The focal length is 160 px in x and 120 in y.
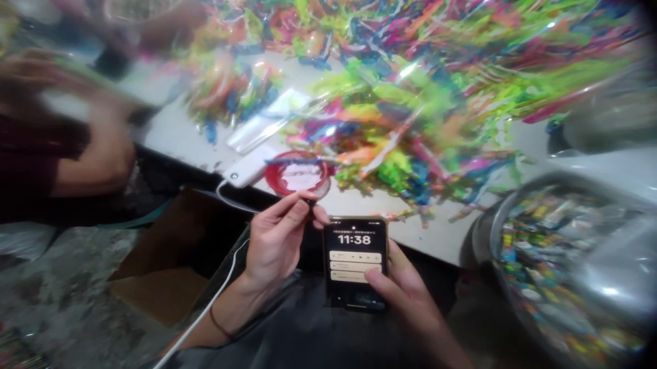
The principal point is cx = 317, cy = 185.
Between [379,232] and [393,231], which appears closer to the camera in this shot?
[379,232]

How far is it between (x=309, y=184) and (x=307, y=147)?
128mm

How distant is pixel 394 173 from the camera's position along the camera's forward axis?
12.69 inches

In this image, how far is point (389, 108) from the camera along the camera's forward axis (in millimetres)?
277

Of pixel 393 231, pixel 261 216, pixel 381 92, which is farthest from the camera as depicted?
pixel 393 231

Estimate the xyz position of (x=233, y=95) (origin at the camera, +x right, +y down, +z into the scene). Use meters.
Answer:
(-0.242, -0.348, 0.470)

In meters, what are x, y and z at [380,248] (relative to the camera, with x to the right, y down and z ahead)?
(0.076, 0.100, 0.196)

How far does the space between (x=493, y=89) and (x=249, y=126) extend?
617mm

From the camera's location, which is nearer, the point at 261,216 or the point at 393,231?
the point at 261,216

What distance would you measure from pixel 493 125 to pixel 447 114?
0.164m

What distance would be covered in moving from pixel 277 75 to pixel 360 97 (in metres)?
0.364

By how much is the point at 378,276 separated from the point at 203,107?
25.31 inches

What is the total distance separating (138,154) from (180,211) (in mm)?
320

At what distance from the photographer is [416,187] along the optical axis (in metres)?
0.332

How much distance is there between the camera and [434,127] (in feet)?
0.969

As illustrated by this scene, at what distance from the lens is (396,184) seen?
0.335 meters

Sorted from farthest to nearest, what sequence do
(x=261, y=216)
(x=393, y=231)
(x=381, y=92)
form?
(x=393, y=231) → (x=381, y=92) → (x=261, y=216)

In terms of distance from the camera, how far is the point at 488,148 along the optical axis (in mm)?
364

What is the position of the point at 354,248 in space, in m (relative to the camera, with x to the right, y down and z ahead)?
(0.046, 0.103, 0.201)

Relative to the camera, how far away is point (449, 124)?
0.301 m

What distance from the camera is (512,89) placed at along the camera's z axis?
0.377m

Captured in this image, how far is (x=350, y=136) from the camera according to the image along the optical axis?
34.2cm
